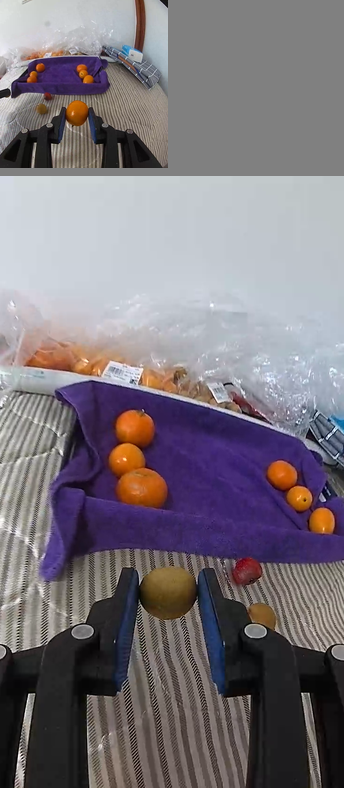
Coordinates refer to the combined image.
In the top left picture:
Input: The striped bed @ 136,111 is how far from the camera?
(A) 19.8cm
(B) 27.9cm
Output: A
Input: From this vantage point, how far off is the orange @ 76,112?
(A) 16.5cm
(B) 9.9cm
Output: B
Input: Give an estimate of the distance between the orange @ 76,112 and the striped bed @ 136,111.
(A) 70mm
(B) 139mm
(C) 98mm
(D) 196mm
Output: D
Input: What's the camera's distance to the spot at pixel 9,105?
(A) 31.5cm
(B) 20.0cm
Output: B
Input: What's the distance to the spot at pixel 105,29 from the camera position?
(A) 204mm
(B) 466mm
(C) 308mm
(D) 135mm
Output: C
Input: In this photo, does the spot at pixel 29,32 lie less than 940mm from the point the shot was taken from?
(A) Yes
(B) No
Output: A
